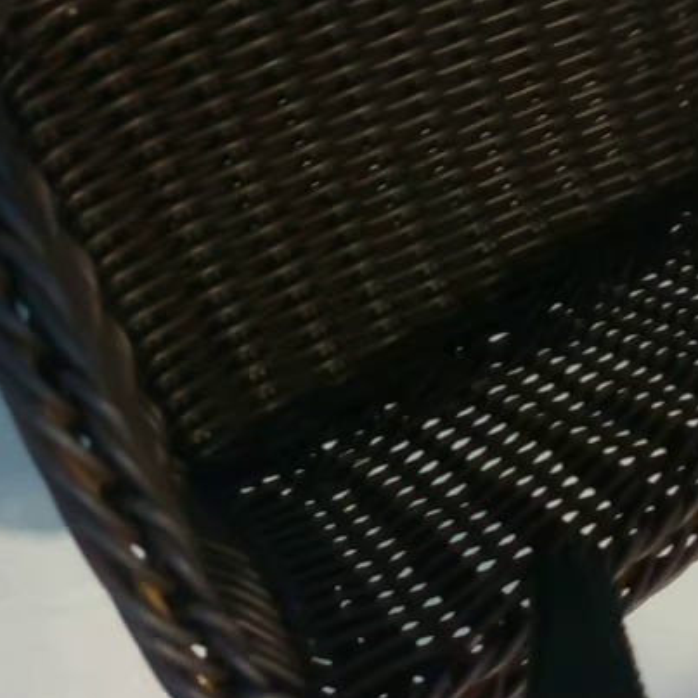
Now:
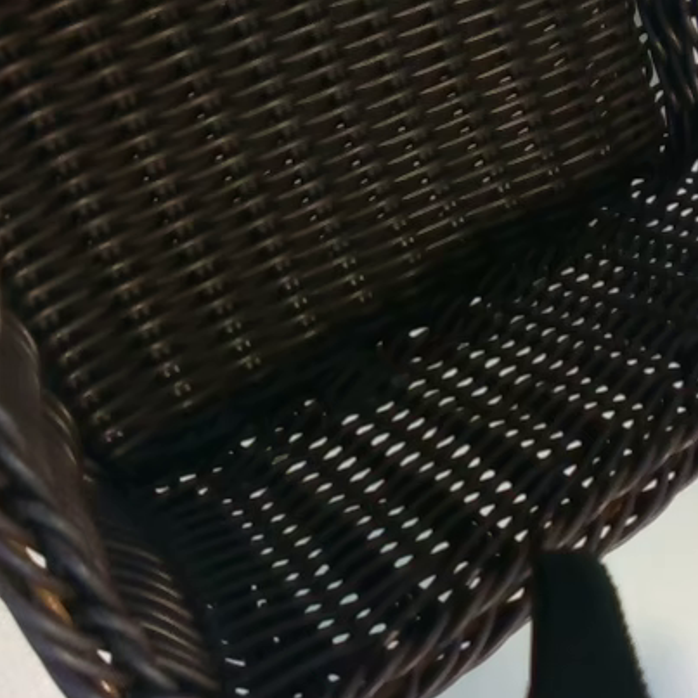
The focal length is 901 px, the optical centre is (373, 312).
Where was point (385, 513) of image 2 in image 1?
[467, 517]
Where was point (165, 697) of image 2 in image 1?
[258, 693]
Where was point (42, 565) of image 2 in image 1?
[144, 560]
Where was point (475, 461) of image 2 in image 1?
[557, 467]
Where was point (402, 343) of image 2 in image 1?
[482, 348]
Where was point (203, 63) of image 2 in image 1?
[294, 71]
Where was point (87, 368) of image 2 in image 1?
[178, 369]
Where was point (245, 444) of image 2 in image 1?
[326, 446]
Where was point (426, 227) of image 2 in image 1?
[508, 233]
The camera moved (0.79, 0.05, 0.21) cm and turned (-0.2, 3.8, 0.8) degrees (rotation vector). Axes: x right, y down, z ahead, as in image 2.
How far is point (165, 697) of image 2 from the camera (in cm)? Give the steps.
Same point in image 1: (258, 693)
Lens distortion: small
Corrected for the turn = (258, 693) rotated by (0.2, -3.8, -0.8) degrees = (202, 695)
Disparity in x = 202 - 165 = 37 px
Pixels from centre = 202 - 373 = -171 px
Depth = (focal length · move right - pixels from centre · move ahead) / disparity = (901 · 0.79 - (-171) · 0.21) / 37 = (711.79 - (-35.91)) / 37 = 747.7 / 37 = 20.2 cm
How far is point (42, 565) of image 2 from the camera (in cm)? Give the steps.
Same point in image 1: (144, 560)
Lens distortion: small
Corrected for the turn = (144, 560) rotated by (0.2, -3.8, -0.8) degrees = (83, 565)
Disparity in x = 83 - 42 = 41 px
Pixels from centre = 83 - 373 = -290 px
Depth = (focal length · move right - pixels from centre · move ahead) / disparity = (901 · 0.79 - (-290) · 0.21) / 41 = (711.79 - (-60.9)) / 41 = 772.69 / 41 = 18.8 cm
